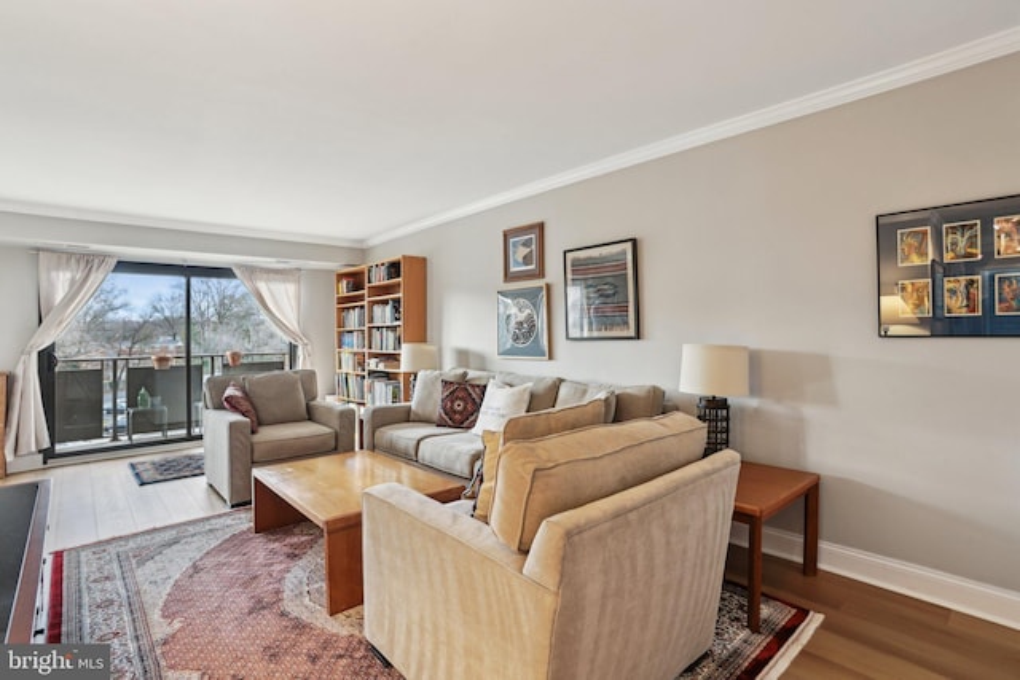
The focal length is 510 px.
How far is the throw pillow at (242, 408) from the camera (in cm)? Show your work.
Opposite edges: (223, 393), (258, 426)
Real size ≈ 37.9 cm
Apparent size = √((258 - 223)² + (426 - 393)²) = 48 px
Depth = focal length × real size / apparent size = 510 × 37.9 / 48 = 402.7 cm
